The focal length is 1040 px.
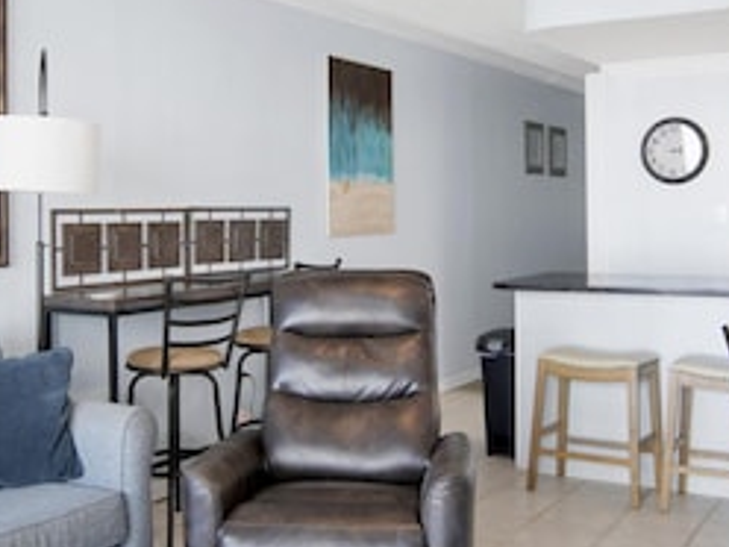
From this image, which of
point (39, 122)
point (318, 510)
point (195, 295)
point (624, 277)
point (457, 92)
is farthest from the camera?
point (457, 92)

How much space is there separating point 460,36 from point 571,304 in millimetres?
2571

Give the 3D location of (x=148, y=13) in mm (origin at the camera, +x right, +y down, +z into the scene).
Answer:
(-986, -1186, 4631)

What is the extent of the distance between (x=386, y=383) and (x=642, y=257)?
313cm

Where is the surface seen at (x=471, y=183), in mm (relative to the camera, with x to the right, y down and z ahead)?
(778, -669, 7702)

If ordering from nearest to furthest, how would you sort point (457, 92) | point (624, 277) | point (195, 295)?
point (195, 295), point (624, 277), point (457, 92)

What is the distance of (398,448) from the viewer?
327 cm

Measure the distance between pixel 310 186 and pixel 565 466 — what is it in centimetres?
203

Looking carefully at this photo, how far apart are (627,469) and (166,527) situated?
2.15 m

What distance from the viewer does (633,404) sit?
457 cm

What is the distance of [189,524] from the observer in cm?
290

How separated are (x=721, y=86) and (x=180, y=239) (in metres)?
3.13

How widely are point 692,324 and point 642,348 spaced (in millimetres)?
251

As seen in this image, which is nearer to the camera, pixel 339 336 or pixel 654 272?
pixel 339 336

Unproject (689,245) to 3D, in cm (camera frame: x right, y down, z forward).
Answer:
(182, -17, 599)

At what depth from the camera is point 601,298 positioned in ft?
16.6

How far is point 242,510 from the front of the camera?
9.64 ft

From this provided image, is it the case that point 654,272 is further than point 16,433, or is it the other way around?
point 654,272

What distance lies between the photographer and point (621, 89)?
19.8ft

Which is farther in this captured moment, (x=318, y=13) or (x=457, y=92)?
(x=457, y=92)

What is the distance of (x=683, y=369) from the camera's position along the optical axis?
464cm

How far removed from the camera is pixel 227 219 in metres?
5.17

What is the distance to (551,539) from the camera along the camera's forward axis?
4189 millimetres
